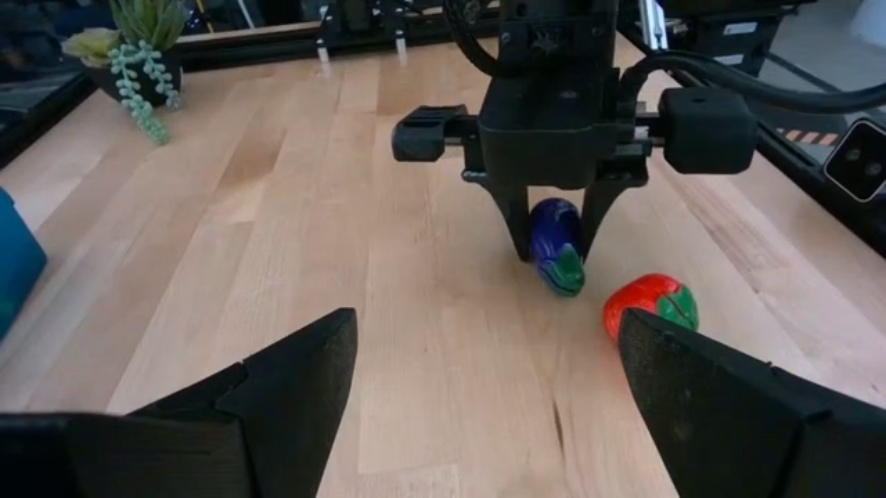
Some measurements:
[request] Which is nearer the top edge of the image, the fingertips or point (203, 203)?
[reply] Point (203, 203) is nearer the top of the image than the fingertips.
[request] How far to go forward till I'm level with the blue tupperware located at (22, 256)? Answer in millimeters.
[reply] About 197 mm.
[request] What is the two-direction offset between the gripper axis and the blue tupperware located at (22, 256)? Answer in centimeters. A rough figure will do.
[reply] The gripper should go 31 cm left and 5 cm down.
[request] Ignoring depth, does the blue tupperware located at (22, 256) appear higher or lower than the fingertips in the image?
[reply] The blue tupperware located at (22, 256) is higher in the image.
